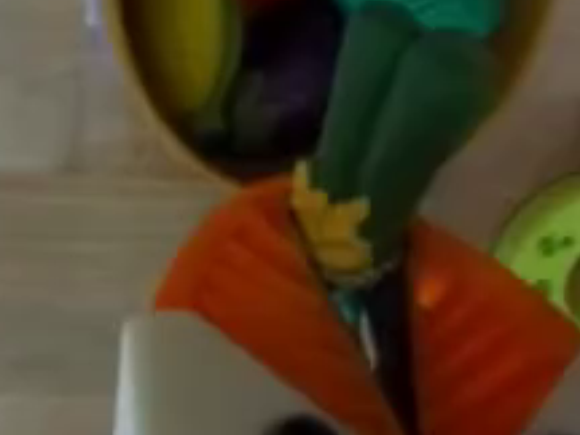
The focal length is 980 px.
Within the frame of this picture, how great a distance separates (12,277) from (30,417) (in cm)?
6.0

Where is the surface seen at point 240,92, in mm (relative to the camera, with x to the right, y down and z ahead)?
(-17, -42, 332)

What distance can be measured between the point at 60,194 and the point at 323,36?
4.64 inches

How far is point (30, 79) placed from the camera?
366 millimetres

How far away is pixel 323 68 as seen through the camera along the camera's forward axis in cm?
34.2

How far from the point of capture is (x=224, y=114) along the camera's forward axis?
0.33 meters

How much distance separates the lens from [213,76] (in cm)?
31.5

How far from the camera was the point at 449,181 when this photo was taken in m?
0.44

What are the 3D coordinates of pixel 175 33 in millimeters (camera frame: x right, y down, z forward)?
(-36, -58, 309)

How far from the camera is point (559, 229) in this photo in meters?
0.45

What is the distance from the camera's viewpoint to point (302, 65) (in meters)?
0.34

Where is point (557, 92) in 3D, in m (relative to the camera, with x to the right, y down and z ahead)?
(0.111, -0.053, 0.453)

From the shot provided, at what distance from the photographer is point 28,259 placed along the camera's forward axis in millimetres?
377

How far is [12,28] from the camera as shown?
36.1cm

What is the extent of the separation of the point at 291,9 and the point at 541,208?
0.16 m
